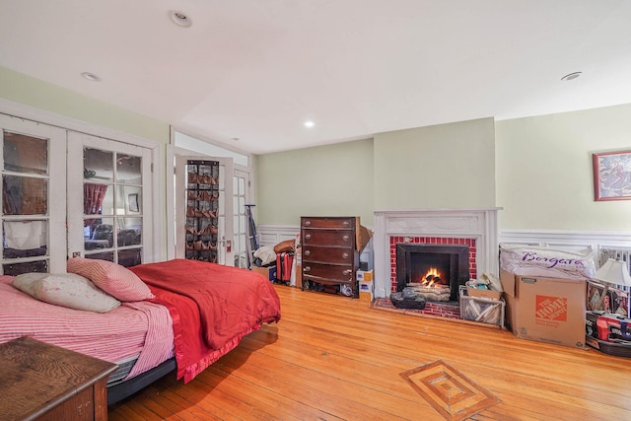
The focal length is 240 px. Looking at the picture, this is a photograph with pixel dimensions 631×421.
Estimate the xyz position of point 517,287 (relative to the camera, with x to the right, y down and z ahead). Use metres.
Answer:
(2.13, 0.81, 2.57)

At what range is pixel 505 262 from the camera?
278 centimetres

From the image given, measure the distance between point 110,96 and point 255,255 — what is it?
9.93 ft

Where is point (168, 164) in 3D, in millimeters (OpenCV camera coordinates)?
(-2006, -631, 3320)

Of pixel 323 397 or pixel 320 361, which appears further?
pixel 320 361

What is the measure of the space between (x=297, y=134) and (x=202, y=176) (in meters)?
1.59

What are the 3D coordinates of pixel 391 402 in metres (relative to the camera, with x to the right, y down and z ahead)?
(0.51, 1.29, 1.64)

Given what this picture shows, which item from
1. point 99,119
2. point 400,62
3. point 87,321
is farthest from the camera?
point 99,119

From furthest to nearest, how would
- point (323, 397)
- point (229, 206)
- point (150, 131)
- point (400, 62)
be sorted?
point (229, 206), point (150, 131), point (400, 62), point (323, 397)

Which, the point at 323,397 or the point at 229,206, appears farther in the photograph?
the point at 229,206

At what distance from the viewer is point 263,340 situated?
248 centimetres

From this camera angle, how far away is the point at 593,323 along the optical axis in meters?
2.36

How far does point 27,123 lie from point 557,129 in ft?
19.0

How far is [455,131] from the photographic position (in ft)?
11.0

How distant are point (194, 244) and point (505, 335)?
401 centimetres

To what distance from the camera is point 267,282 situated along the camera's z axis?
2494 millimetres

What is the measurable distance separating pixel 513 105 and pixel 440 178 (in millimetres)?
1121

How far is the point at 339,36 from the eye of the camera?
1.73m

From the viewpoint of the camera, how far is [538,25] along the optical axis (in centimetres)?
165

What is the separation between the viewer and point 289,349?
2.31 meters

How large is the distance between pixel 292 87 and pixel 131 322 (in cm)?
227

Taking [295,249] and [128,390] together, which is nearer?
[128,390]

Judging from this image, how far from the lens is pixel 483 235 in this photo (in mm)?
3252
